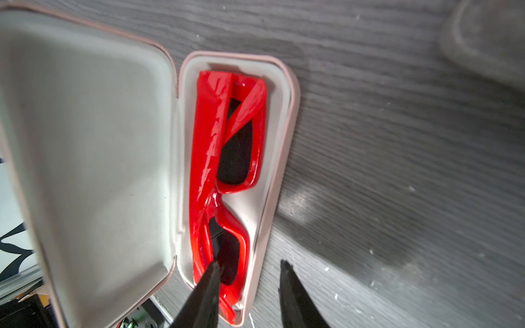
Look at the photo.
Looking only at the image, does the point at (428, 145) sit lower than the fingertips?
No.

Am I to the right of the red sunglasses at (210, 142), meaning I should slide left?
Yes.

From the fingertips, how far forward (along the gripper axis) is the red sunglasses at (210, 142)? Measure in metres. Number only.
0.022

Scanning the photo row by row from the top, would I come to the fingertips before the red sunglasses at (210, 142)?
No.

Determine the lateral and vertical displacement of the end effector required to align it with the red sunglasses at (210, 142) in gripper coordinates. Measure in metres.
left: 0.022, up: 0.057

